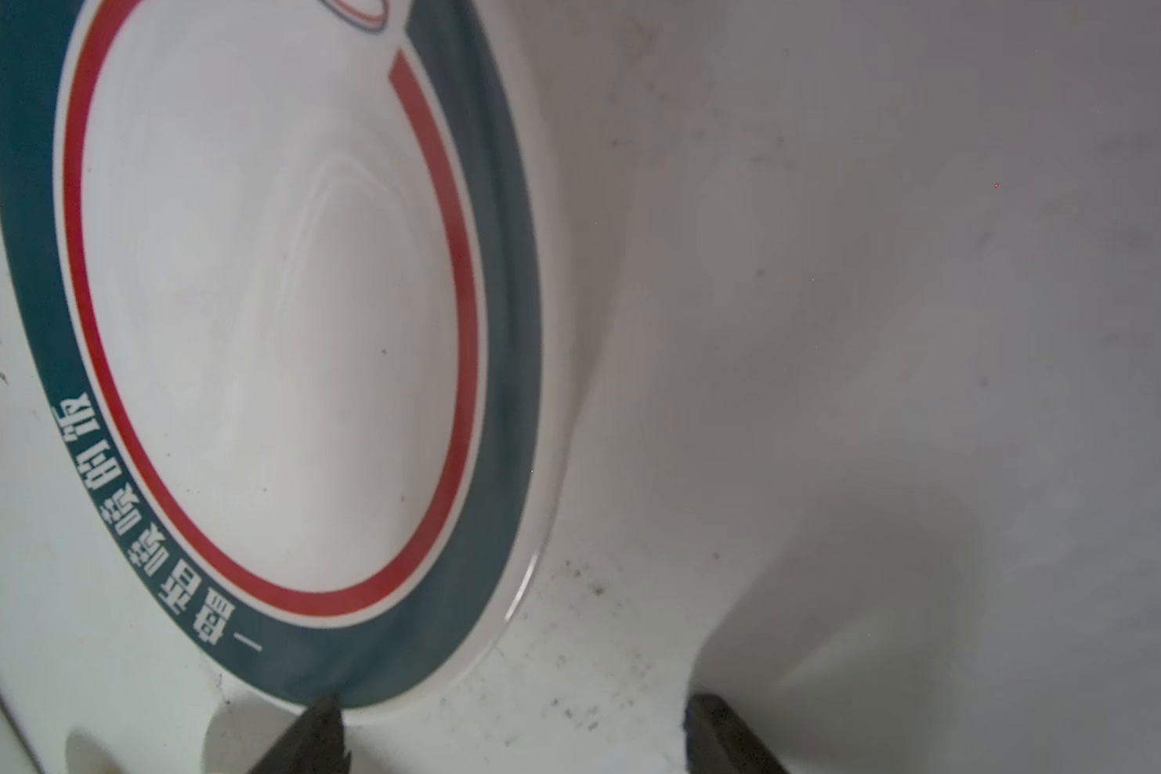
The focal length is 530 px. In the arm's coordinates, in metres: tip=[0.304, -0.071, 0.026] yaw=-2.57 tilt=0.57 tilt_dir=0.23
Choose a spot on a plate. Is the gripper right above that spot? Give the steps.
Plate: at (279, 186)
Where the gripper would land: (547, 661)
Error right in the picture ≈ -0.060 m
Error up in the picture ≈ 0.087 m
Picture right, in the arm's axes = (cos(yaw), sin(yaw)) = (cos(-2.57), sin(-2.57)) = (-0.841, -0.541)
Picture up, in the arm's axes = (-sin(yaw), cos(yaw)) = (0.541, -0.841)
Move = error right · picture right + error up · picture up = -0.060 · (-0.841, -0.541) + 0.087 · (0.541, -0.841) = (0.098, -0.041) m
New position = tip + move = (0.304, -0.071) + (0.098, -0.041) = (0.402, -0.112) m
Distance to move = √(0.098² + (-0.041)²) = 0.106 m
Lined up (within 0.02 m)? 0.106 ≥ 0.02, so no
